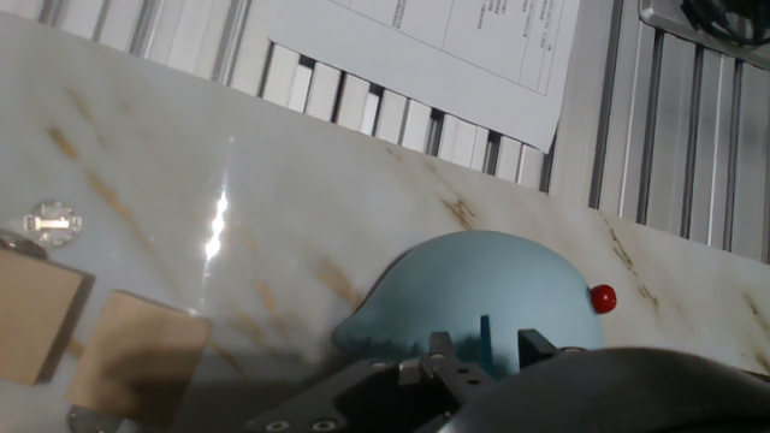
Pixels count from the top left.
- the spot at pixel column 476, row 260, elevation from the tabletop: 8.5 centimeters
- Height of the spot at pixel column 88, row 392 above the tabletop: 4.7 centimeters
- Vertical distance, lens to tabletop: 32.3 centimeters
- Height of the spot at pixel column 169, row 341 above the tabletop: 4.8 centimeters
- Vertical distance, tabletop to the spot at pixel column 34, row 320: 4.8 centimeters
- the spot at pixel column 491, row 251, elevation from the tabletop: 8.5 centimeters
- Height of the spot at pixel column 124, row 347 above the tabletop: 4.7 centimeters
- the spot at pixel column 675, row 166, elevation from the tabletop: 0.0 centimeters
